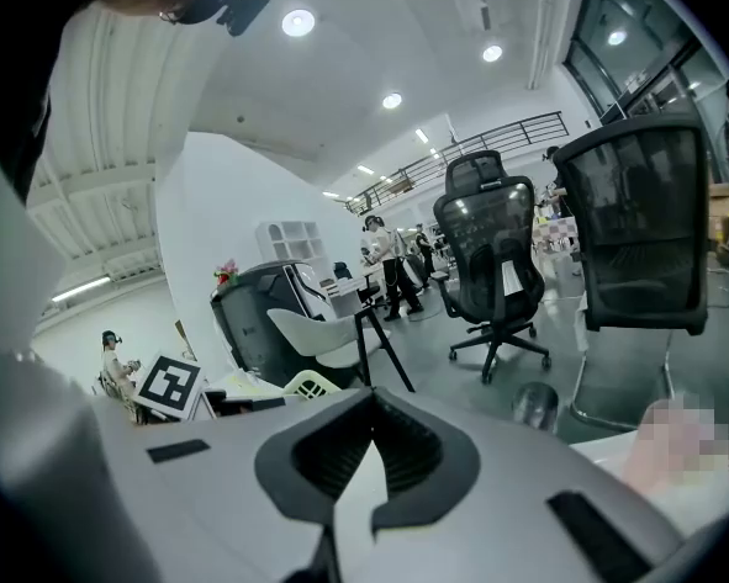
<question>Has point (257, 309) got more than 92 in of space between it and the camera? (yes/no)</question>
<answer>No.</answer>
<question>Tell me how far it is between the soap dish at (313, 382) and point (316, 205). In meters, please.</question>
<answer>That's roughly 3.841 m.</answer>
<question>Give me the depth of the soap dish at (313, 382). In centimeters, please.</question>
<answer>That's 24.9 cm.</answer>
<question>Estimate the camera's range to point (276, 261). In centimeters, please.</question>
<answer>Somewhere near 123.3 cm.</answer>
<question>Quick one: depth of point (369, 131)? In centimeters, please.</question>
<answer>Estimated at 482.8 cm.</answer>
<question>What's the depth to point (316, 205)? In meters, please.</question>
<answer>3.491 m or so.</answer>
